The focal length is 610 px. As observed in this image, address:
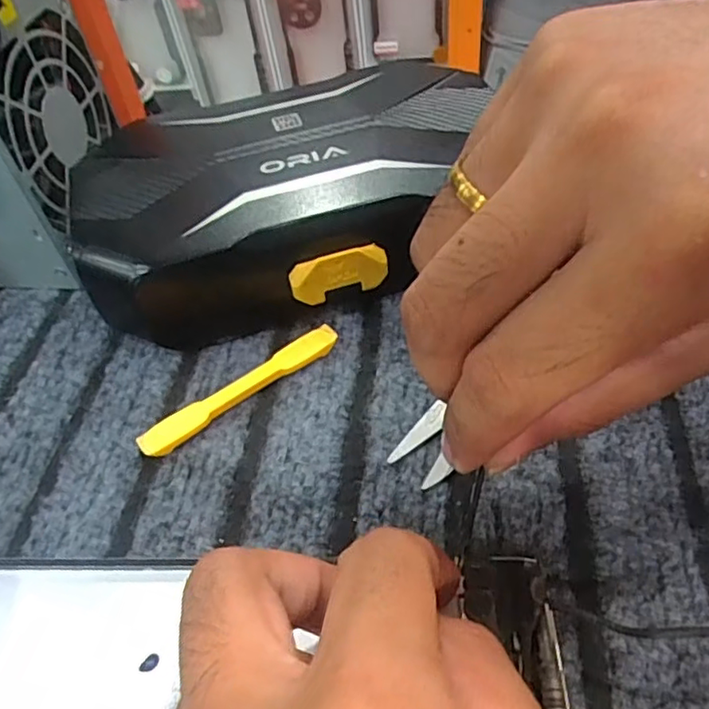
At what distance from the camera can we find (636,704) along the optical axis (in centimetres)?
15.4

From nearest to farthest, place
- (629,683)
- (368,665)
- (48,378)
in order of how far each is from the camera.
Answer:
(368,665) → (629,683) → (48,378)

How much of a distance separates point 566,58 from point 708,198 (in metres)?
0.04

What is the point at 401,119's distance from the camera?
0.827 feet

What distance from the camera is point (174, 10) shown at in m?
0.70

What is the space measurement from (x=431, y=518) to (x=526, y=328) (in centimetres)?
9.0

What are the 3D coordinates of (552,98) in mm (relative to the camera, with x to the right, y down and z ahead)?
(39, -51, 121)

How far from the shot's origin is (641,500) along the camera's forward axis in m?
0.19

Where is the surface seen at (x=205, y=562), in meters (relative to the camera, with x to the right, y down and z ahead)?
(-0.032, 0.045, 0.132)

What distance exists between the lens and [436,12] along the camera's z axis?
67.4 centimetres

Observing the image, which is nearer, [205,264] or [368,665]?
[368,665]

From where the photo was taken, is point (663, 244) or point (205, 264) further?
point (205, 264)

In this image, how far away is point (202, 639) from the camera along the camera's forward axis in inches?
4.45

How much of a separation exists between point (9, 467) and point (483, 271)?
0.604 feet

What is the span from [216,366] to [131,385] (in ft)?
0.11

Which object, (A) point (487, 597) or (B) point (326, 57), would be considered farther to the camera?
(B) point (326, 57)

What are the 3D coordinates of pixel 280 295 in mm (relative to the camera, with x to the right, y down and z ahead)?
(-30, -24, 245)

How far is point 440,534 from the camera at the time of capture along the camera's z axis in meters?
0.19

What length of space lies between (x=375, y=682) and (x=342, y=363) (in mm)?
150

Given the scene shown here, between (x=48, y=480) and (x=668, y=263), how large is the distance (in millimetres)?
201

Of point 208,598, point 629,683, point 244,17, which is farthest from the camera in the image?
point 244,17

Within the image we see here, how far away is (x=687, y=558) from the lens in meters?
0.17

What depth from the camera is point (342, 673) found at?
0.303ft
